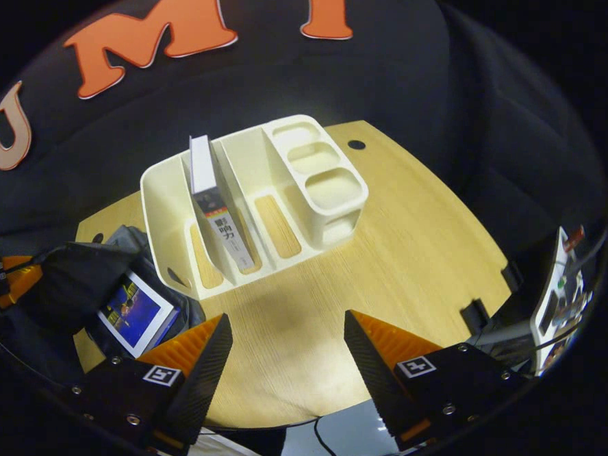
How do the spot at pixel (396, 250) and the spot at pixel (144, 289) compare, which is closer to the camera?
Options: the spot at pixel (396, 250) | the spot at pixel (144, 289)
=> the spot at pixel (144, 289)
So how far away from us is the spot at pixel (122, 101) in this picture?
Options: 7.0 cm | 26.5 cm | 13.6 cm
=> 26.5 cm
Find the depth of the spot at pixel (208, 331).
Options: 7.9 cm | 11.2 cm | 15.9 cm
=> 11.2 cm
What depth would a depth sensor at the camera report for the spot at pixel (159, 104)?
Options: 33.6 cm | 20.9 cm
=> 33.6 cm
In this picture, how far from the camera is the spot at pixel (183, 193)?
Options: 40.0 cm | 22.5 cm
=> 40.0 cm
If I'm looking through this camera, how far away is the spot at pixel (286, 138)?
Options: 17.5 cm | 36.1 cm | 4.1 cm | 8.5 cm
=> 36.1 cm
